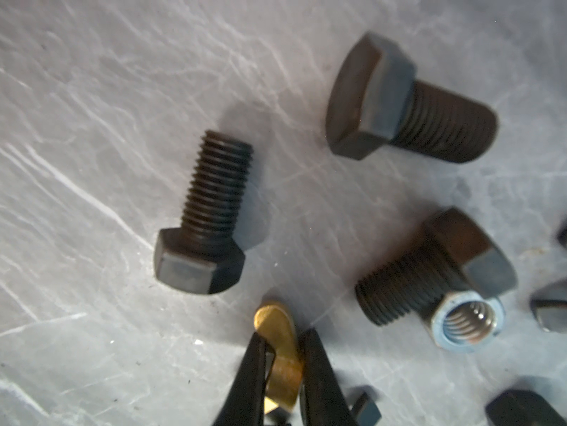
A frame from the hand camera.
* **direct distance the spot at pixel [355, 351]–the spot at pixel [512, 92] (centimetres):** 10
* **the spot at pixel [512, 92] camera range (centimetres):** 7
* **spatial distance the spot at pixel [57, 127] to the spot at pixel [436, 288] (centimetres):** 12
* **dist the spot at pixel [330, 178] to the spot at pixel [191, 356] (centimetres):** 9
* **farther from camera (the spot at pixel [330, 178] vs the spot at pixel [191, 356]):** spot at pixel [191, 356]
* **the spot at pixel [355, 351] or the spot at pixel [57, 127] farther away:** spot at pixel [355, 351]
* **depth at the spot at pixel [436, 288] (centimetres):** 7
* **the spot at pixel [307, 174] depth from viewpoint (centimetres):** 8
